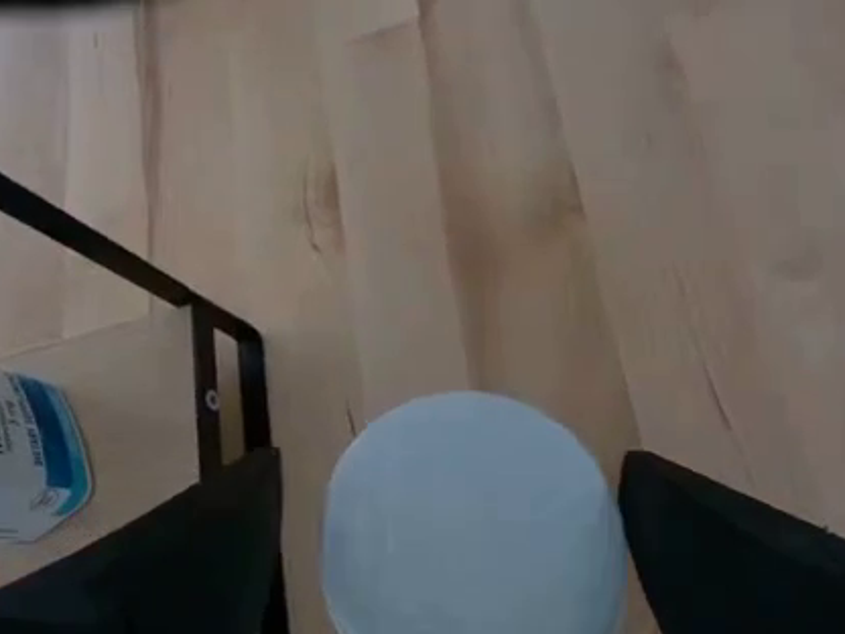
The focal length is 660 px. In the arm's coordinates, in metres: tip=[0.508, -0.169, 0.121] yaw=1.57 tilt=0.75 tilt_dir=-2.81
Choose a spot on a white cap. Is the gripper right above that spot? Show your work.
White cap: at (460, 549)
Going straight down, the gripper lands at: (465, 486)
Gap right in the image: about 0.000 m
Gap up in the image: about -0.010 m
Image right, in the arm's axes = (cos(yaw), sin(yaw)) = (cos(1.57), sin(1.57)) = (0.001, 1.000)
Image up, in the arm's axes = (-sin(yaw), cos(yaw)) = (-1.000, 0.001)
Move = gap right * image right + gap up * image up = 0.000 * (0.001, 1.000) + (-0.010) * (-1.000, 0.001) = (0.010, 0.000) m
Target = tip + move = (0.508, -0.169) + (0.010, 0.000) = (0.518, -0.169) m
Distance to move = sqrt(0.010^2 + 0.000^2) = 0.010 m
Lined up (within 0.02 m)? 0.010 < 0.02, so yes
